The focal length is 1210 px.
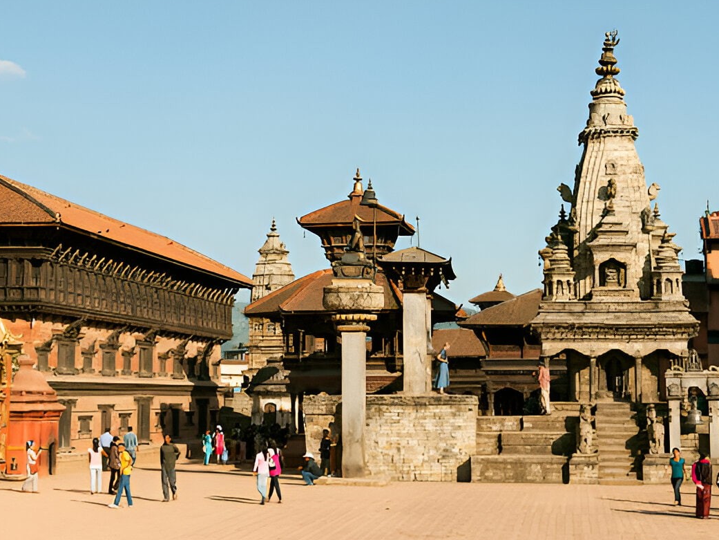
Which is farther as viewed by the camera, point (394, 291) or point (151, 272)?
point (151, 272)

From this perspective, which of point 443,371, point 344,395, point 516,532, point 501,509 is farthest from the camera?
point 443,371

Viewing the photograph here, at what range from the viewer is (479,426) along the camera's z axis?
36.5 metres

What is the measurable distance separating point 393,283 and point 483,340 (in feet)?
47.1

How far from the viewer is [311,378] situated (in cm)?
4800

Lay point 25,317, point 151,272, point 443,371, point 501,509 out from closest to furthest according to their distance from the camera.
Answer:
point 501,509, point 443,371, point 25,317, point 151,272

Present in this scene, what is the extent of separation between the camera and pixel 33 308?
46.8 m

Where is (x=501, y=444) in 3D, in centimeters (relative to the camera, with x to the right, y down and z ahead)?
(421, 515, 3571)

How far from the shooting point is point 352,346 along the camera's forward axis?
1271 inches

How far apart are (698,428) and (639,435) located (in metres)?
2.20

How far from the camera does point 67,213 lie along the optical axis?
51.4 metres

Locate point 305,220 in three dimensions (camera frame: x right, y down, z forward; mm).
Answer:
(-2652, -2413, 59394)

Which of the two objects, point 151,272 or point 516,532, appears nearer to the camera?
point 516,532

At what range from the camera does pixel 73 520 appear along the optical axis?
2275 centimetres

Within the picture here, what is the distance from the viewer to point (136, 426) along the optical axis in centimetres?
5714

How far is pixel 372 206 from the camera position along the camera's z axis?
37.7 metres

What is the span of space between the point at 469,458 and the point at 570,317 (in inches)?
657

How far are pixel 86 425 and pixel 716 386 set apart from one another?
2702 centimetres

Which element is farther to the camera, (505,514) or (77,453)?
(77,453)

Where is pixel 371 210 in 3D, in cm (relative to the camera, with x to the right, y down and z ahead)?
(58, -293, 5961)

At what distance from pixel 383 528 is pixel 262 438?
85.5 feet

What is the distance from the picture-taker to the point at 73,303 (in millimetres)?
49774

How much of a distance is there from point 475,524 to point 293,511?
13.2 feet
